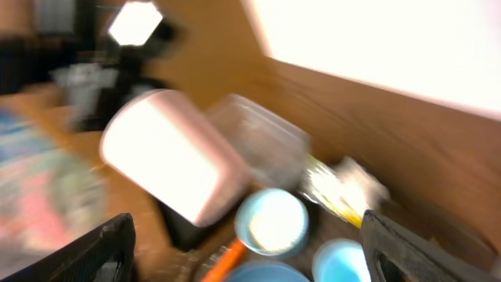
What's the move from fingertips to the small light-blue cup at [340, 265], per gripper axis? Reply in plain English.
Answer: The hand-frame displacement from the fingertips to the small light-blue cup at [340, 265] is 123 millimeters to the right, 224 millimeters down and 167 millimeters forward.
